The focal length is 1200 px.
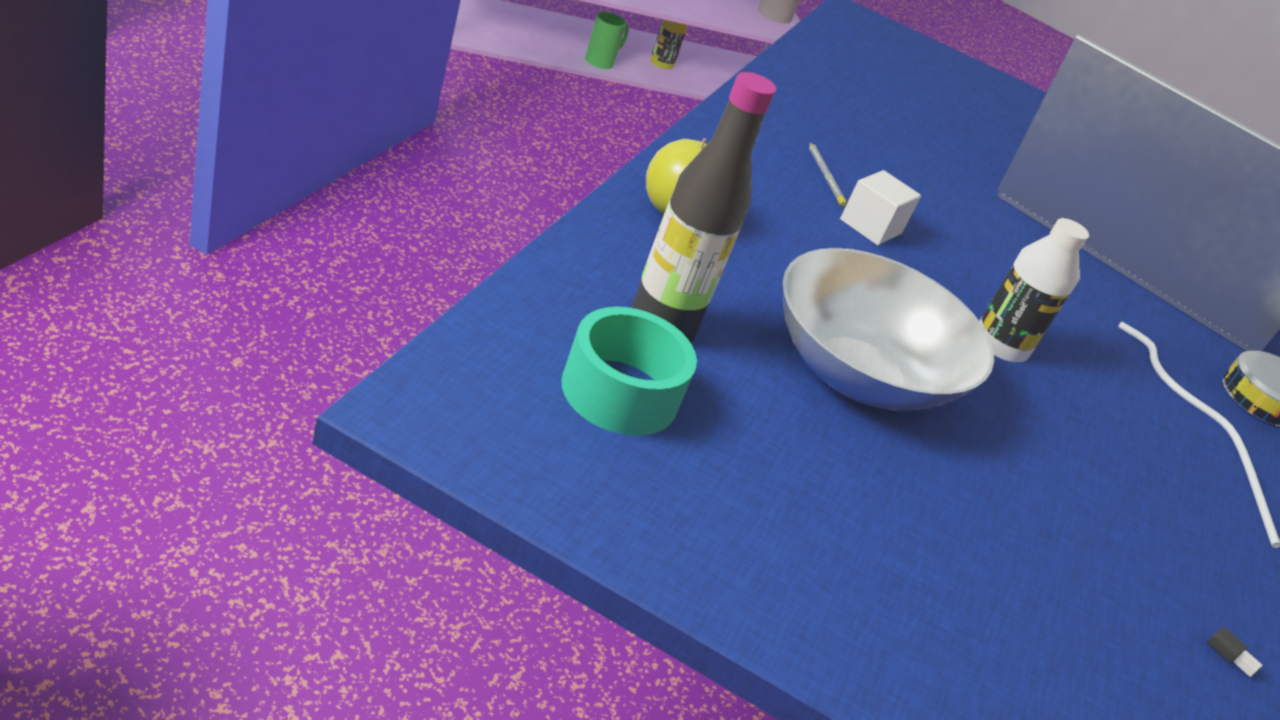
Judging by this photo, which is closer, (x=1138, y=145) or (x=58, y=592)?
(x=1138, y=145)

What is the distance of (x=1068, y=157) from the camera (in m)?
1.322

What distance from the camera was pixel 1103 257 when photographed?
1349mm

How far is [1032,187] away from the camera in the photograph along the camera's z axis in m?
1.367

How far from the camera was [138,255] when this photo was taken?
1.849 meters

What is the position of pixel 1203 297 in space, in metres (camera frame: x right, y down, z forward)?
(0.607, -0.067, 1.293)

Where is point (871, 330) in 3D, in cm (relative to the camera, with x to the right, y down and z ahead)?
(21.0, -2.7, 108.9)

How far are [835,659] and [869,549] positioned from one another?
0.376 ft

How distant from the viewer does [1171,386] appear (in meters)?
1.182

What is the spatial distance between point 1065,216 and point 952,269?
0.209 meters

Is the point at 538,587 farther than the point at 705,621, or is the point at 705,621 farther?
the point at 538,587

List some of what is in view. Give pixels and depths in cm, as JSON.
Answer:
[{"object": "plug", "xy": [1233, 650], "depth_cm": 89.3}, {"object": "cube", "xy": [880, 207], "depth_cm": 121.4}]

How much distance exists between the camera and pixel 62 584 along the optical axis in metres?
1.382

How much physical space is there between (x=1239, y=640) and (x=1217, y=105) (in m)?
3.456

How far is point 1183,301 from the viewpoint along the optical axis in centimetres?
131.0

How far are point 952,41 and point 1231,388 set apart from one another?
2700mm

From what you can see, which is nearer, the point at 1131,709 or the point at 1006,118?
the point at 1131,709

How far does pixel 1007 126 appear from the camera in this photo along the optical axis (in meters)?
1.580
